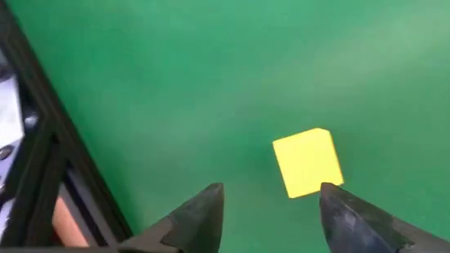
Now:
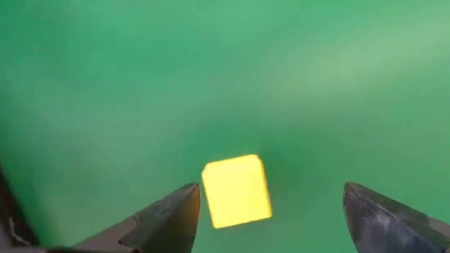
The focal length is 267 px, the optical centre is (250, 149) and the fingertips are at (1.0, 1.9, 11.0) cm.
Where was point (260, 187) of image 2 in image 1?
[331, 157]
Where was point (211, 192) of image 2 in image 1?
[283, 165]
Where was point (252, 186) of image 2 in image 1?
[323, 156]
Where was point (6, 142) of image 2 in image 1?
[97, 144]
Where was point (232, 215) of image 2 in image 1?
[305, 185]
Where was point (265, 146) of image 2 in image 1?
[324, 122]
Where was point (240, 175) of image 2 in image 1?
[310, 147]
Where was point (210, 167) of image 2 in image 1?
[277, 144]
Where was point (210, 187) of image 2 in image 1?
[282, 160]
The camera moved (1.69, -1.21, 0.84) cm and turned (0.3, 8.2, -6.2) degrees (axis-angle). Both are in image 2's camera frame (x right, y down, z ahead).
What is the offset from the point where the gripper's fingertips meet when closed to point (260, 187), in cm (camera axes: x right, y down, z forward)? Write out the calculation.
In image 1: (331, 157)
Lens distortion: small
Corrected for the turn = (331, 157) rotated by (-0.3, -8.2, 6.2) degrees = (289, 165)
Disparity in x = 289 − 260 = 29 px
Pixels from centre = 289 − 250 = 39 px
Depth = (focal length × move right − pixels from centre × move ahead) ÷ disparity = (267 × 1.69 − 39 × 0.84) ÷ 29 = (451.23 − 32.76) ÷ 29 = 418.47 ÷ 29 = 14.4 cm
Right of the camera = (x − centre x) × depth ÷ focal length = (260 − 250) × 14.4 ÷ 267 = 0.5 cm
Down from the camera = (y − centre y) × depth ÷ focal length = (187 − 149) × 14.4 ÷ 267 = 2.0 cm
From the fingertips = (right, down, depth) − fingertips = (0.5, 2.0, 14.4) − (1.0, 1.9, 11.0) = (-0.5, 0.1, 3.4) cm
Would closing now pinch that exact spot? no
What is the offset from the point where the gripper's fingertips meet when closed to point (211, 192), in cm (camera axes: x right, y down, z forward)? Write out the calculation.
In image 1: (283, 165)
Lens distortion: small
Corrected for the turn = (283, 165) rotated by (-0.3, -8.2, 6.2) degrees = (243, 168)
Disparity in x = 243 − 211 = 32 px
Pixels from centre = 243 − 250 = -7 px
Depth = (focal length × move right − pixels from centre × move ahead) ÷ disparity = (267 × 1.69 − (-7) × 0.84) ÷ 32 = (451.23 − (-5.88)) ÷ 32 = 457.11 ÷ 32 = 14.3 cm
Right of the camera = (x − centre x) × depth ÷ focal length = (211 − 250) × 14.3 ÷ 267 = -2.1 cm
Down from the camera = (y − centre y) × depth ÷ focal length = (192 − 149) × 14.3 ÷ 267 = 2.3 cm
From the fingertips = (right, down, depth) − fingertips = (-2.1, 2.3, 14.3) − (1.0, 1.9, 11.0) = (-3.1, 0.4, 3.3) cm
Would closing now pinch that exact spot? no
